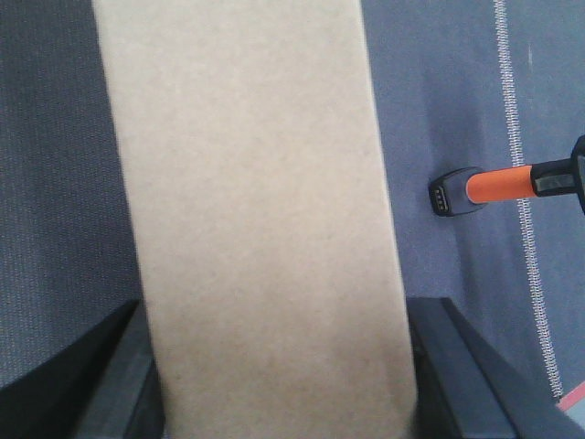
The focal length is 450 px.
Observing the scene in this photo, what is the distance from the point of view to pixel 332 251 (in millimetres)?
78

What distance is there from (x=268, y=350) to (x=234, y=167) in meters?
0.031

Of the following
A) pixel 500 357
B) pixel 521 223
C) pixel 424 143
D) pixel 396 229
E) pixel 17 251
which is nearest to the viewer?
pixel 500 357

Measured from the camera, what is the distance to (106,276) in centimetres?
28.2

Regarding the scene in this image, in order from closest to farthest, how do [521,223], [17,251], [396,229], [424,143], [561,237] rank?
[17,251]
[396,229]
[424,143]
[521,223]
[561,237]

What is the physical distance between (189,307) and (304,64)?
46 mm

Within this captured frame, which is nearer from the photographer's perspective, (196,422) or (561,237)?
(196,422)

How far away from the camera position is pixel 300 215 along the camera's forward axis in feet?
0.255

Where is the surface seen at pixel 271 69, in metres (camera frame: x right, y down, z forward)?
(-0.002, -0.022, 0.078)

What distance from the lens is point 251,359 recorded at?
0.249 feet

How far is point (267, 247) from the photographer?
0.253 ft

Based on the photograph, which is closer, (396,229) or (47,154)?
(47,154)

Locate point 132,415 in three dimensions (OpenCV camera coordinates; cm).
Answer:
(-2.1, 3.1, 6.5)

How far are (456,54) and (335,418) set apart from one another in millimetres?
525

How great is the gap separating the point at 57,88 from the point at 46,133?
0.029m

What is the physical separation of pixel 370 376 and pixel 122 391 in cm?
3.9

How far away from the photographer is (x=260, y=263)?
7.7 cm

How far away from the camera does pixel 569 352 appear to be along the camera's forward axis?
608 mm

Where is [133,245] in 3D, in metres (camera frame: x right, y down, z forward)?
(-0.095, 0.030, 0.293)

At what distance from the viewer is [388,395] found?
2.96 inches

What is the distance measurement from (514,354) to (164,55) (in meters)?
0.585

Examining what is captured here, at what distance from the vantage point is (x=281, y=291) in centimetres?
7.7

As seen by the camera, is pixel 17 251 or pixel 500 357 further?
pixel 17 251
